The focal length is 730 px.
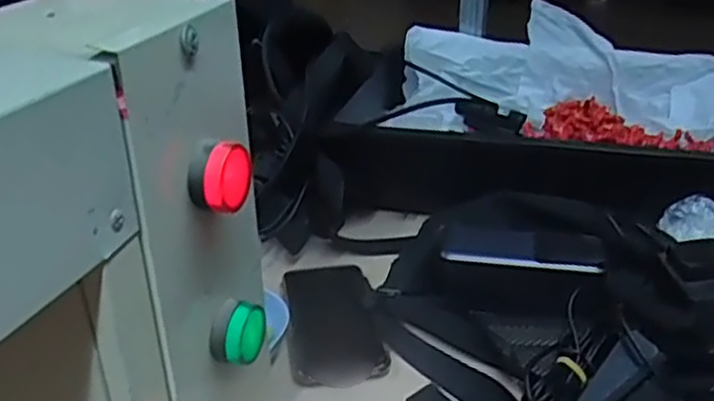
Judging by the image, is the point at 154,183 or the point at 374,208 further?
the point at 374,208

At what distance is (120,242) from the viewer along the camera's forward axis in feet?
0.823

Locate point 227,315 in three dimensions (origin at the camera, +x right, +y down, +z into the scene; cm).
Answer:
(-5.7, 5.1, 32.6)

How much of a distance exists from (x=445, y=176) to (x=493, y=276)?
142 mm

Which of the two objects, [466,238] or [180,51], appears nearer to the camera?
[180,51]

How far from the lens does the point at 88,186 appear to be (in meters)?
0.236

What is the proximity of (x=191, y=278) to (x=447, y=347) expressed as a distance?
10.90 inches

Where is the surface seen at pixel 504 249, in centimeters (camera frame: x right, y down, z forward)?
(11.5, 3.8, 55.7)

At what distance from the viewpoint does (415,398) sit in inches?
19.06

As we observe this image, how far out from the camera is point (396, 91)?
94.9 cm

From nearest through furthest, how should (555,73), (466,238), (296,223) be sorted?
(466,238) < (296,223) < (555,73)

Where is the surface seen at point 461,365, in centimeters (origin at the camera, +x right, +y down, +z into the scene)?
(7.4, 11.7, 50.9)

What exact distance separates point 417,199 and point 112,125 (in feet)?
1.553

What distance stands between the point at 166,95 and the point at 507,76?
71.4 cm

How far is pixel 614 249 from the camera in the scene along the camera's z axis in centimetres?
58.7

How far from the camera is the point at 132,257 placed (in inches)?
10.35

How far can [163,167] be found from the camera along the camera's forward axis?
0.271m

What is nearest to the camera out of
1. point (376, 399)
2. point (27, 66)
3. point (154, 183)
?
point (27, 66)

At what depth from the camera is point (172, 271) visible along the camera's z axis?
0.285 meters

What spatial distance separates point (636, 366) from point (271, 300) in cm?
26.6

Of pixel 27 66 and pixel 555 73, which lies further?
pixel 555 73

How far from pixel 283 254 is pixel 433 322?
0.564ft

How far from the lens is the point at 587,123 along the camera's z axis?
2.688 feet
